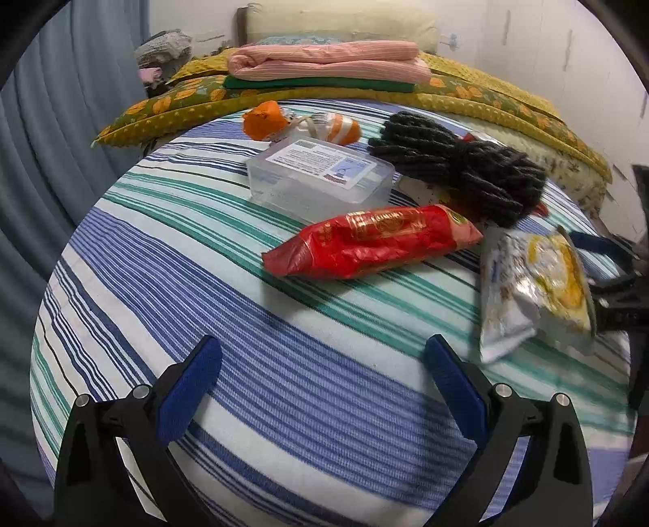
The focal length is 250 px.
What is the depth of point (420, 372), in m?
0.107
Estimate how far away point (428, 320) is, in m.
0.124
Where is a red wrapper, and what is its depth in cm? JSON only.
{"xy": [373, 244], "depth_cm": 12.6}
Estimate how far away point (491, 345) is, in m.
0.102
